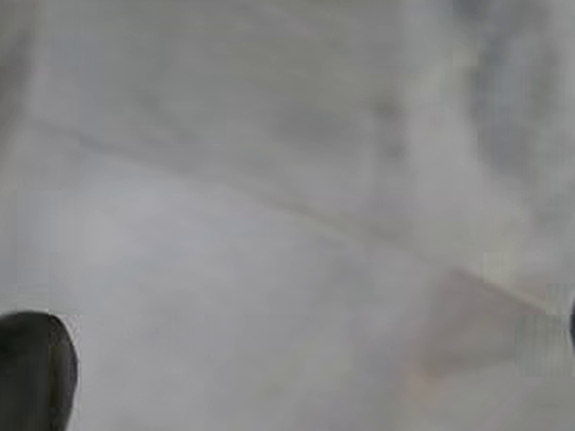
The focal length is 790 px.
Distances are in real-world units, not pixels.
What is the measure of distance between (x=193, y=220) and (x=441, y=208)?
0.22 m

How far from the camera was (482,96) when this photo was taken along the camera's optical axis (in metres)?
0.74

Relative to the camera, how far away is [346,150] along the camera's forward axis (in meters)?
0.73

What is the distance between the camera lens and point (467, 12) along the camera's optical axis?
30.26 inches

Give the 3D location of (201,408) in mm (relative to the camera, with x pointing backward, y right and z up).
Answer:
(-674, -77, -169)

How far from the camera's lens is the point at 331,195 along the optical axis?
28.11 inches

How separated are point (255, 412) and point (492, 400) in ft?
0.66

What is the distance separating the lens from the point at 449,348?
26.93 inches

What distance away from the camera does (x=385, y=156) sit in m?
0.72

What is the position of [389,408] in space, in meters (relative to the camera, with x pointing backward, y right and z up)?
(-0.675, 0.085, -0.165)

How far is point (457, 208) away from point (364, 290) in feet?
0.36

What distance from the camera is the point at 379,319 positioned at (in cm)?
69.0

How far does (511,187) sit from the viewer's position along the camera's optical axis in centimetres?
71.3

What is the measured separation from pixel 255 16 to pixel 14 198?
0.985 feet

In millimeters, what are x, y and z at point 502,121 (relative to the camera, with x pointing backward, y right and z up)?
(-729, 187, 83)

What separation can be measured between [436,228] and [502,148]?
9.3cm

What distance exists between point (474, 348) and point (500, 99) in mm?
224

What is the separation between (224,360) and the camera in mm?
682
